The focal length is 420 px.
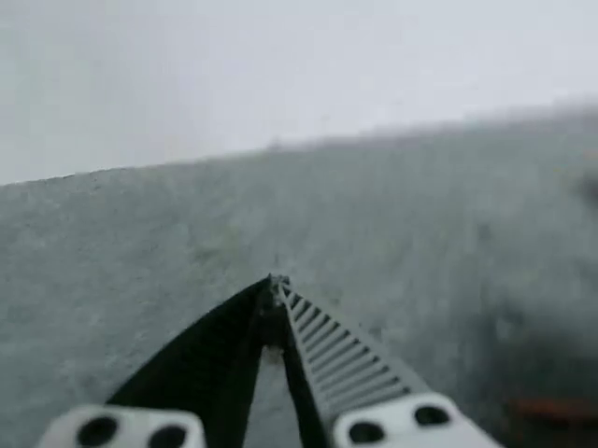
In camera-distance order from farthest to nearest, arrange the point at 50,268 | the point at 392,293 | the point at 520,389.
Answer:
the point at 50,268 > the point at 392,293 > the point at 520,389

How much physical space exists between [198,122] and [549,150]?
321 mm

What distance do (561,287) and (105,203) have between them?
347 millimetres

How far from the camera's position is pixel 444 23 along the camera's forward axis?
1.284ft

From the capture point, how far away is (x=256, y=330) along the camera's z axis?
0.110 meters

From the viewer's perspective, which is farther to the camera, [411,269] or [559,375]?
[411,269]

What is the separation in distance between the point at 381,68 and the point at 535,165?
0.180 meters

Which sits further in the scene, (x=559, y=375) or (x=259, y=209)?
(x=259, y=209)

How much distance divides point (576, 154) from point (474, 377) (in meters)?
0.207

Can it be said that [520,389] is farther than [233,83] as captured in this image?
No

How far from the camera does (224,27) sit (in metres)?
0.384

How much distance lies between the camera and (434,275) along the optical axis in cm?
24.1

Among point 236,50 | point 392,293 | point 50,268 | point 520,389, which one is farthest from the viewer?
point 236,50

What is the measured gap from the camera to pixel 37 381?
0.787 ft

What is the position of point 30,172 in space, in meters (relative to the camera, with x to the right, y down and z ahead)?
(-0.294, -0.060, 0.465)

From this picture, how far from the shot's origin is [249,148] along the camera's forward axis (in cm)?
40.1

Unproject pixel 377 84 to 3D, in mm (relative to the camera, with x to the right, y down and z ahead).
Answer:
(79, -143, 425)

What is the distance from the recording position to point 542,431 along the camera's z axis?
170mm

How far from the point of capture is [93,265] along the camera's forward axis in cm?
30.9

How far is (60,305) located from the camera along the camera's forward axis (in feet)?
0.935

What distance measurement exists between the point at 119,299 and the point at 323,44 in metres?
0.287

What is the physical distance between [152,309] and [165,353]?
0.589ft

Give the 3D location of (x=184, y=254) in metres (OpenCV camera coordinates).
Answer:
(-0.081, 0.020, 0.300)
